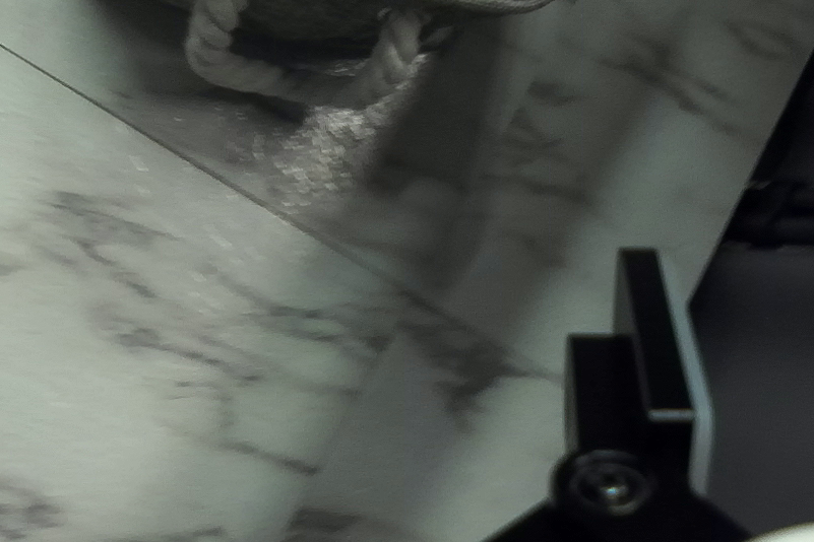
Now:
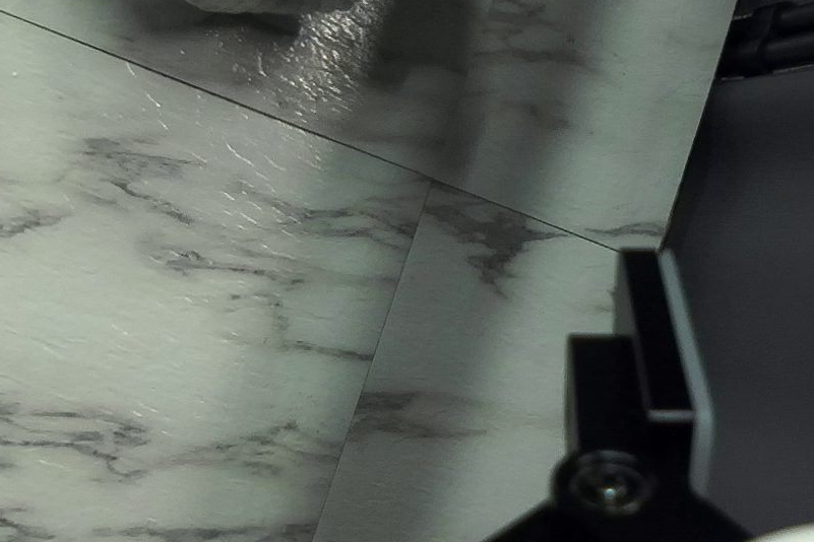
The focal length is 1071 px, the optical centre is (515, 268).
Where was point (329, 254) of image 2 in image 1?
[292, 355]
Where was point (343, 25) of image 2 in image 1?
[351, 123]
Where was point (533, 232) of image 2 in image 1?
[508, 368]
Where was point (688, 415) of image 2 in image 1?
on the gripper
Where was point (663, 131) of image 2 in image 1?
hidden
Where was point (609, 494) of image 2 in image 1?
on the gripper
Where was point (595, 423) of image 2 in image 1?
on the gripper
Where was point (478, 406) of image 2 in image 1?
out of view
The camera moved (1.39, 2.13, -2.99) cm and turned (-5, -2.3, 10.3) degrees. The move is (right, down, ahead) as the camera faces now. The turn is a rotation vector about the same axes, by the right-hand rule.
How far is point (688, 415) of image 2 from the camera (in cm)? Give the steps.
Same point in image 1: it moves with the camera, so can't triangulate
Estimated depth ≈ 11.1 cm
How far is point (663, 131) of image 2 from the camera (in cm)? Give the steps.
Same point in image 1: hidden, so can't triangulate
Estimated depth ≈ 66.1 cm
